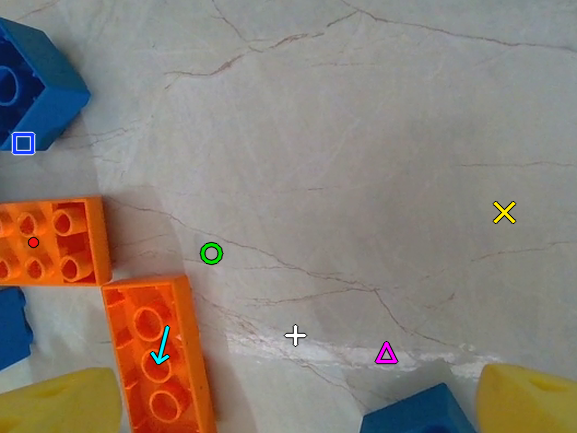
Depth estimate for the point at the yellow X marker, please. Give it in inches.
4.9
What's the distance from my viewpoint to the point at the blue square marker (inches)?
6.0
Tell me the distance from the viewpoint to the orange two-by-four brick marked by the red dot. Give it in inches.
6.2
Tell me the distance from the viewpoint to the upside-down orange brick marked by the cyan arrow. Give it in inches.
6.3
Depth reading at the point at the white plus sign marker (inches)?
5.9
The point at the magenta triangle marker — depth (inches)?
5.5
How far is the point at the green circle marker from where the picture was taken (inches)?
6.1
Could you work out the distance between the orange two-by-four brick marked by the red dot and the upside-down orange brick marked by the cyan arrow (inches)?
2.5
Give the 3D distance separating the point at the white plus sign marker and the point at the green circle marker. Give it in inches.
1.7
